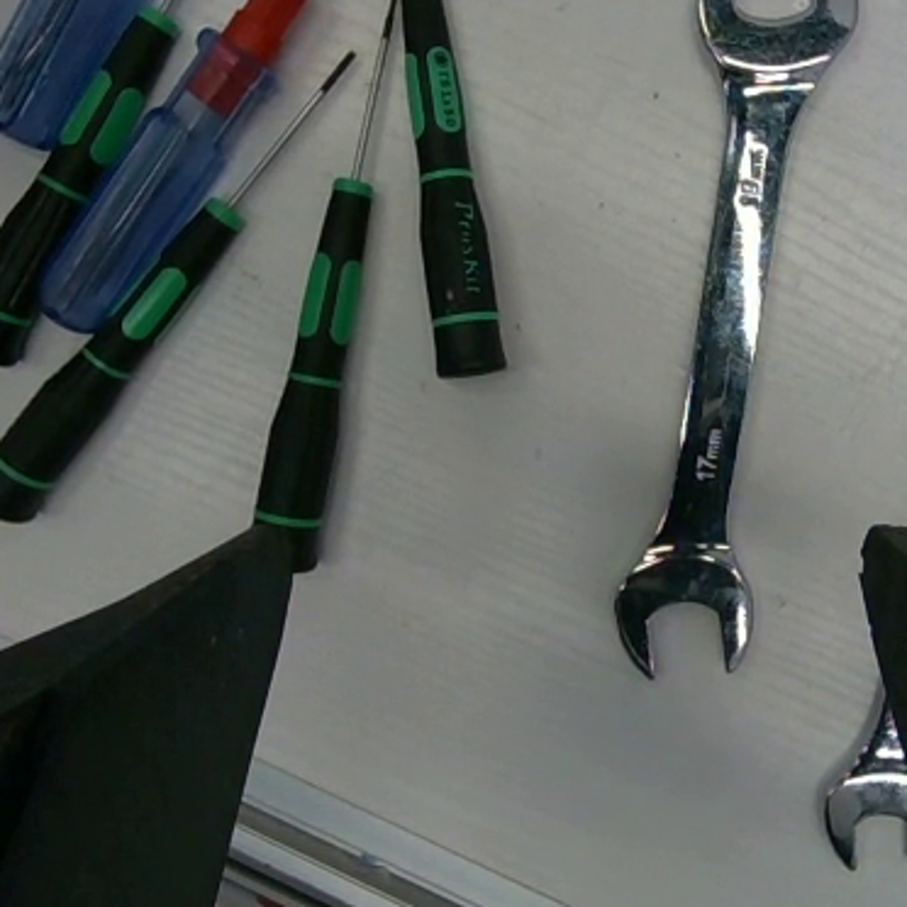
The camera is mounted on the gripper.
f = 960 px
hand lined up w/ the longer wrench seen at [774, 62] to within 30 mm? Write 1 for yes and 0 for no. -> 0
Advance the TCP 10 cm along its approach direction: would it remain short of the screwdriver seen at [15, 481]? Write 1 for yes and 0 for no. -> 0
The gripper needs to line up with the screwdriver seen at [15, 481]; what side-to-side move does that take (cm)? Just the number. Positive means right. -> -13.9
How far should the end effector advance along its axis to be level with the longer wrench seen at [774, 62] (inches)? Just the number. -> 5.2
